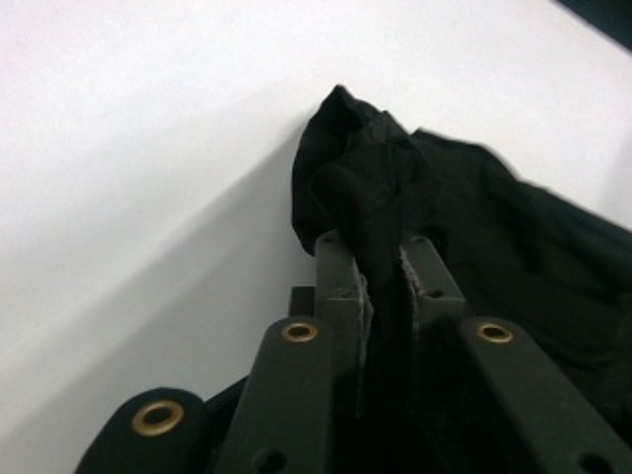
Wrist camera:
Work out how far the cloth near (524, 245) is from the camera's viewpoint. Answer in cm. Number only.
21.3

Now find how far the cloth near (524, 245) is from the point at (417, 129). Answer in cm. Number only.
8.7

What is the distance between the camera and the point at (74, 316) (cm)? Number only.
14.6

Quick one: depth of the point at (417, 129) (cm)? Number only.
24.3

